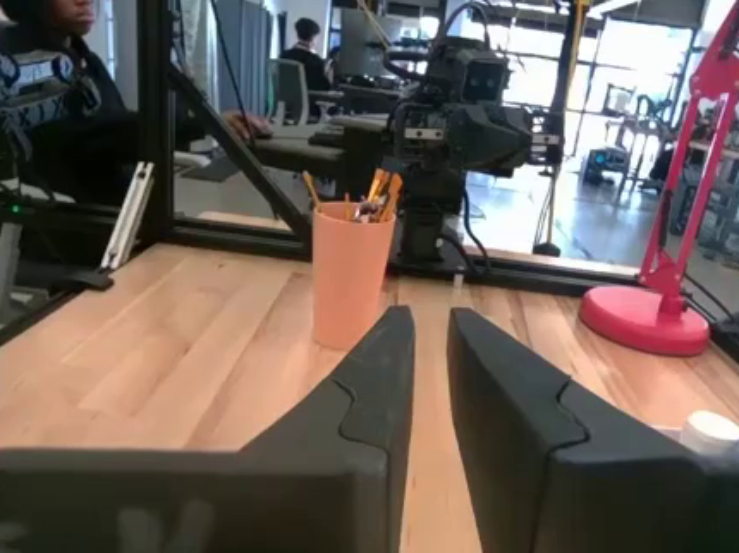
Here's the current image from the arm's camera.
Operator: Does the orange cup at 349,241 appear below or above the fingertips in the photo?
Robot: Above
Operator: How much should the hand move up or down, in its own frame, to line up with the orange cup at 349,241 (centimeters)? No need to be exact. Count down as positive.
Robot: 9
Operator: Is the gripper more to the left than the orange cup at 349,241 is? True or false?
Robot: False
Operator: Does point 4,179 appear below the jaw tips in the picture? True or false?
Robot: False
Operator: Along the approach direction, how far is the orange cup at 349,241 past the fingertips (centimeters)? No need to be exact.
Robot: 37
